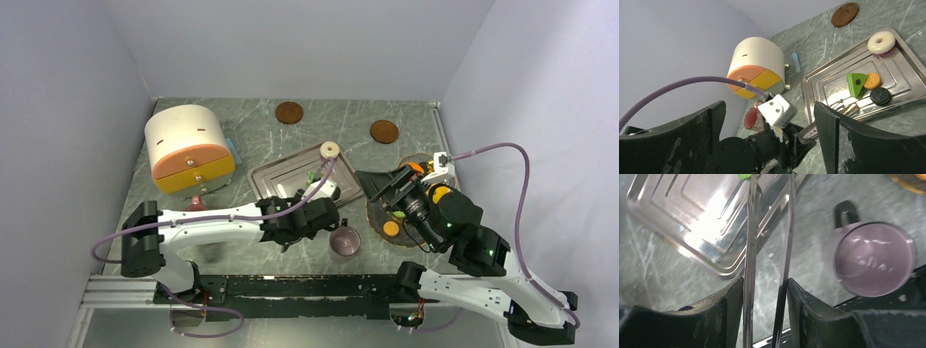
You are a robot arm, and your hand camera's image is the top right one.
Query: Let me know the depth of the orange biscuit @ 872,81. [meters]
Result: 0.44
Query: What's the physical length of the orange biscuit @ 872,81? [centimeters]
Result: 5
